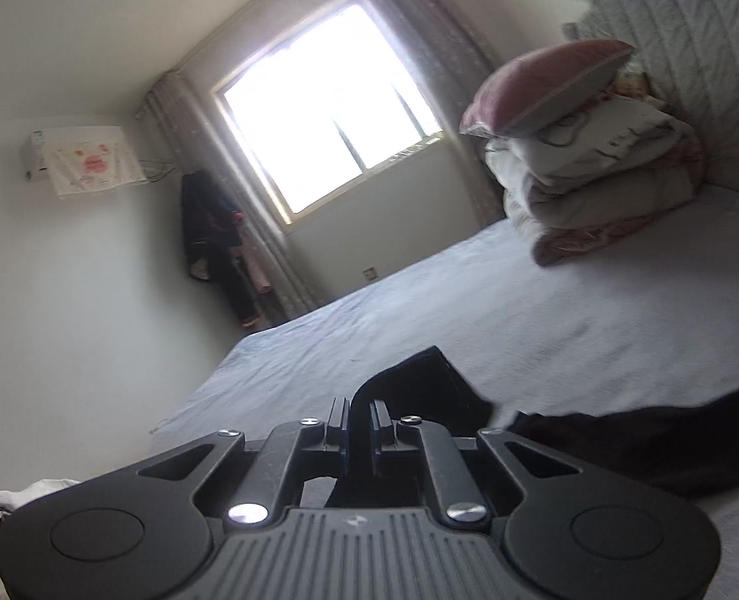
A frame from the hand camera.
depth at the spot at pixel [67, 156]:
1.618m
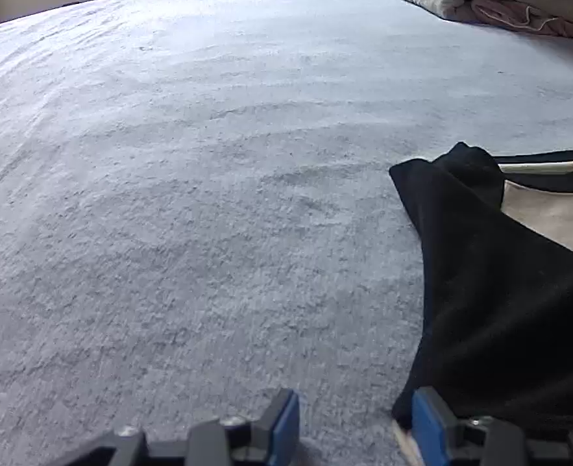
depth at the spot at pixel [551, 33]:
0.744m
